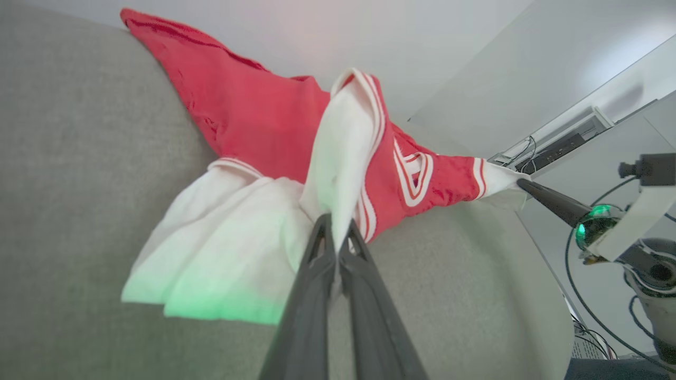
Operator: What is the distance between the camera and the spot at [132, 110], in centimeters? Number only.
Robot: 19.3
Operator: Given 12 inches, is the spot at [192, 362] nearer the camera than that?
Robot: Yes
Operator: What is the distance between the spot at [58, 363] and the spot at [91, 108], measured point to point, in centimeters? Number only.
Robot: 15.9
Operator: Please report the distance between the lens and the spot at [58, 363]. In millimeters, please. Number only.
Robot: 106
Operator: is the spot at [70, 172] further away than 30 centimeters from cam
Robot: No
